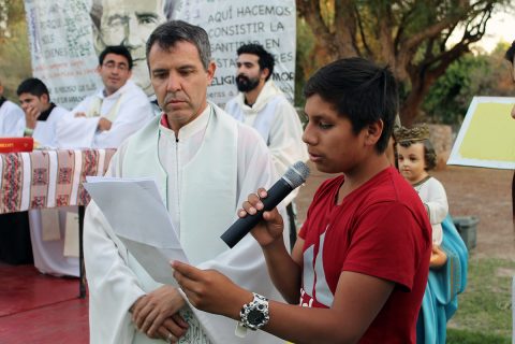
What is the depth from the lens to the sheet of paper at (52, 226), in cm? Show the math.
Edges: (49, 208), (51, 240)
True size parallel to the image plane ≈ 30.2 cm
Size in pixels = √((51 - 49)² + (240 - 208)²) = 32 px
Focal length ≈ 600 px
Distance = focal length × true size / size in pixels = 600 × 30.2 / 32 = 566.2 cm
